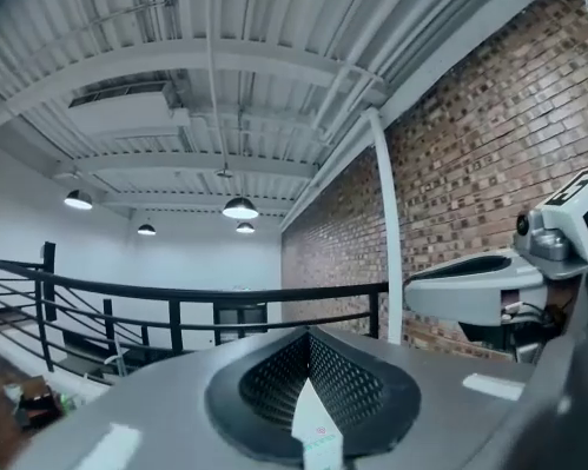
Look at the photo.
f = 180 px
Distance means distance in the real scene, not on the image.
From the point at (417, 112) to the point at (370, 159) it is 67.7 cm.
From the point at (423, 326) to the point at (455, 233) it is 66.5 cm.
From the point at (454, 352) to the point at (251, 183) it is 435.6 cm.
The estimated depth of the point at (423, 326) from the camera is 95.5 cm.
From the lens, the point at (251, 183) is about 408.3 cm away.
